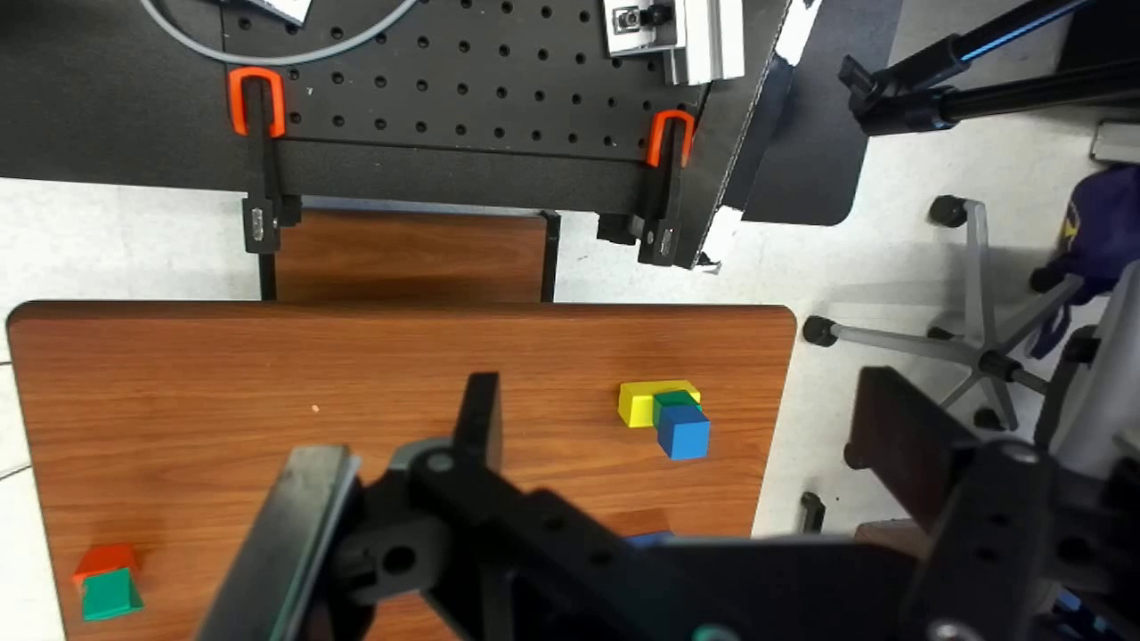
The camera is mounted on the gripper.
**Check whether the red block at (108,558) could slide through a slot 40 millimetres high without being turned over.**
yes

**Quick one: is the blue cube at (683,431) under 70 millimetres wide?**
yes

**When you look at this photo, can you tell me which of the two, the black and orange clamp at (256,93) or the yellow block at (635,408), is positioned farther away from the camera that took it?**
the yellow block

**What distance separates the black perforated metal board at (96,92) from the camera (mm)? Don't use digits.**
three hundred ninety millimetres

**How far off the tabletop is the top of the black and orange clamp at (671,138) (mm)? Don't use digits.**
thirty-six millimetres

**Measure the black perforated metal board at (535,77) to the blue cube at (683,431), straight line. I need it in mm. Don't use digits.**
two hundred seventy millimetres

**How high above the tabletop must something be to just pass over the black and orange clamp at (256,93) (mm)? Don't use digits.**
thirty-four millimetres

